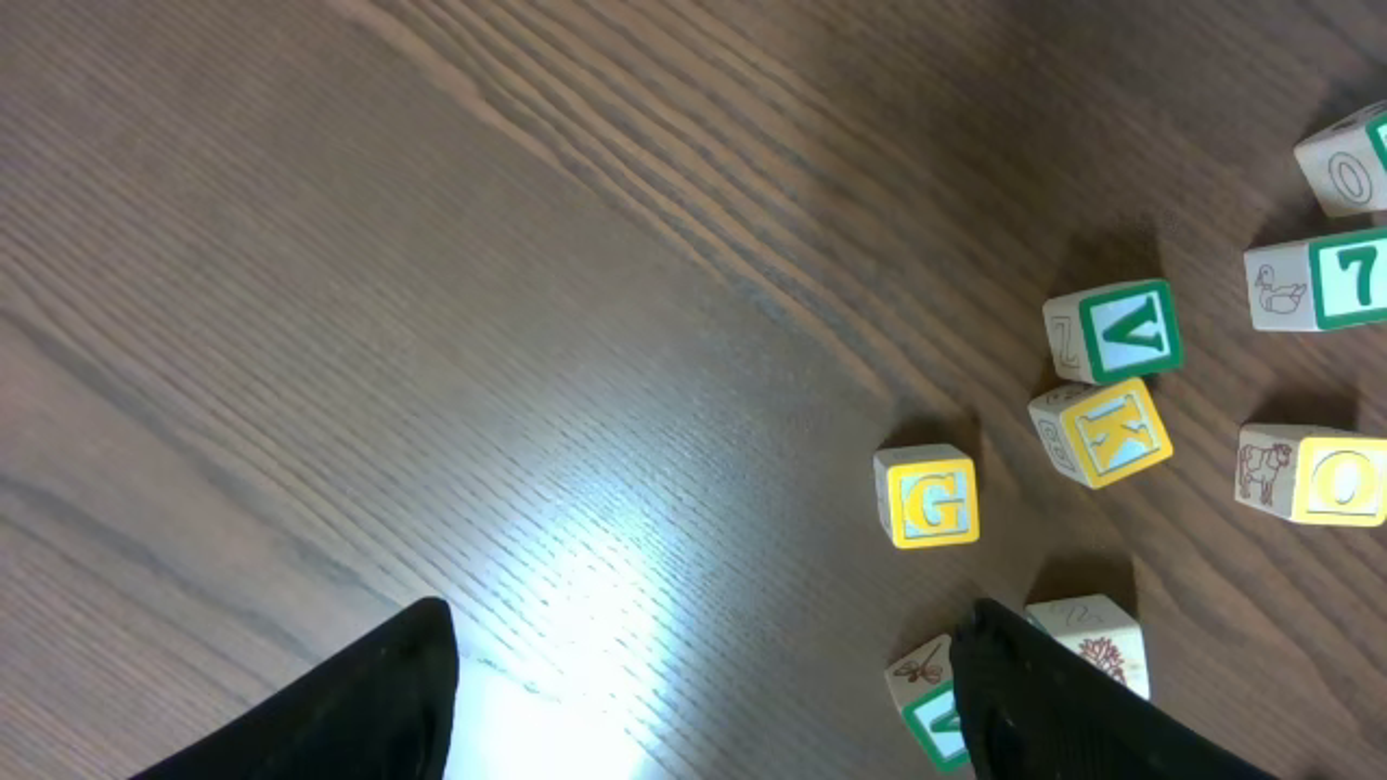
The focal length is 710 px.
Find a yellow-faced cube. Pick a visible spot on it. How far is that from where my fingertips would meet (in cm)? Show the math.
Where the fingertips would meet: at (691, 641), depth ≈ 9.5 cm
Yellow-faced cube: at (926, 479), depth ≈ 24.5 cm
Forward = object depth − fingertip depth = 24.5 − 9.5 = 15.0 cm
Right of the fingertips ≈ 8.0 cm
Down from the fingertips ≈ -0.3 cm
Straight-line distance = √(forward² + right² + down²) = √(15.0² + 8.0² + (-0.3)²) = 17.0 cm
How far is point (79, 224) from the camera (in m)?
0.293
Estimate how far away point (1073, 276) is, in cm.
26.3
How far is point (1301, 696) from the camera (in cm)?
27.2
